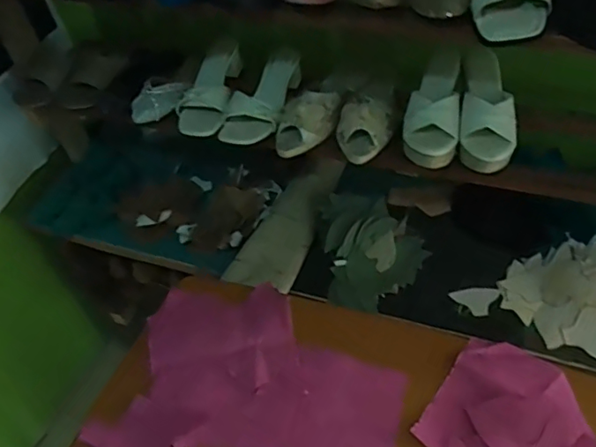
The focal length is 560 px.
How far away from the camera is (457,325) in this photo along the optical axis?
947mm

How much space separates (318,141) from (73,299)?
2.479 feet

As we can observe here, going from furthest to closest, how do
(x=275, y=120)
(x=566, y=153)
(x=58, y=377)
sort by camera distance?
(x=58, y=377) > (x=566, y=153) > (x=275, y=120)

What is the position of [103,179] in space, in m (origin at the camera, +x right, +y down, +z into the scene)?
(-0.431, -0.098, 1.232)

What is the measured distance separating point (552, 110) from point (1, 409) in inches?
52.14

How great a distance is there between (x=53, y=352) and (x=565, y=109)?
121.5cm

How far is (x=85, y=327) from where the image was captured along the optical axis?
4.574ft

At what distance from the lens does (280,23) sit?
3.403 ft

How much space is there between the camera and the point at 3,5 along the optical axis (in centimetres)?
93.5

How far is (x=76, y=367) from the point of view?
4.714 ft

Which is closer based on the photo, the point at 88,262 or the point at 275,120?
the point at 275,120

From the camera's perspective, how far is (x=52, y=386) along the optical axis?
140.1cm

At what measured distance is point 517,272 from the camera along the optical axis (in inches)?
38.67

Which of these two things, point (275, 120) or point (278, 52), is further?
point (278, 52)

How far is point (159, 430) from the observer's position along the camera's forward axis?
29.66 inches

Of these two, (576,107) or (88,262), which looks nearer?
(576,107)

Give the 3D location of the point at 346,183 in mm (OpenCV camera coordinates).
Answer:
(99, -82, 1150)

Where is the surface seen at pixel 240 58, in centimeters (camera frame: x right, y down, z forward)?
(-10.8, -30.7, 104.1)

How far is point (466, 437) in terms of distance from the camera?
0.716 meters

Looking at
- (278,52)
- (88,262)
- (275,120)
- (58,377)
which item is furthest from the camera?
(58,377)

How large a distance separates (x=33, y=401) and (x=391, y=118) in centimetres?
111.9

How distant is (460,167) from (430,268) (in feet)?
0.752

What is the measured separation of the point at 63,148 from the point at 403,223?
31.41 inches
